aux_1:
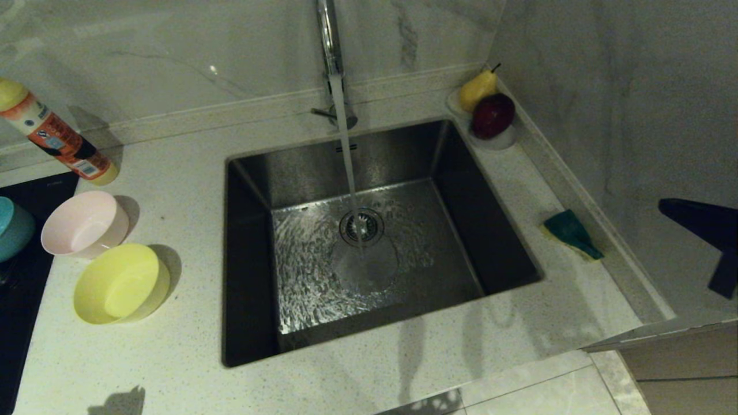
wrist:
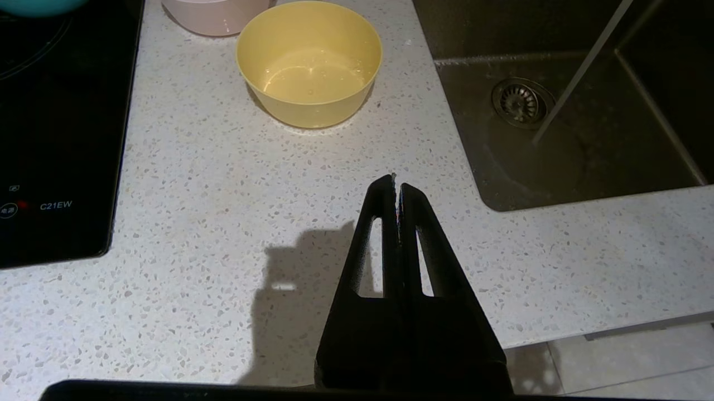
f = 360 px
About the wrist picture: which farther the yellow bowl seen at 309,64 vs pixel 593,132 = pixel 593,132
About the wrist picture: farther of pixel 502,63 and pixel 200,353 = pixel 502,63
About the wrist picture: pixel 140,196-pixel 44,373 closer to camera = pixel 44,373
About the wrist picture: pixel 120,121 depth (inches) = 12.0
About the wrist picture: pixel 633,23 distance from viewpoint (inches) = 25.1
